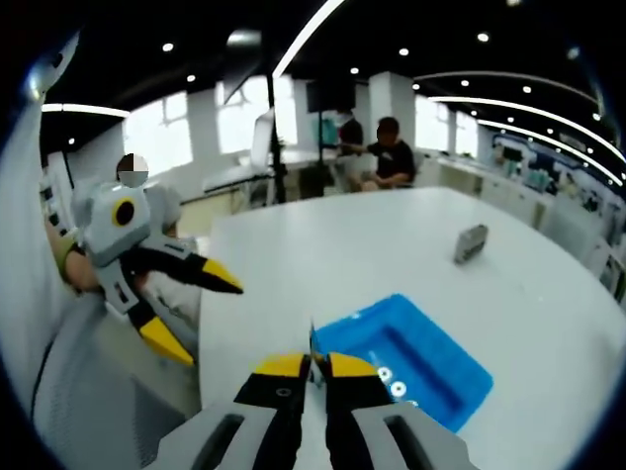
Pixel (259,321) or the container at (431,363): which one is nearer the camera?
The container at (431,363)

Does pixel (170,246) or pixel (214,332) sit farther from the camera?
Pixel (214,332)

Camera-to-pixel (171,168) range? Roughly is fine.
Around 3292mm

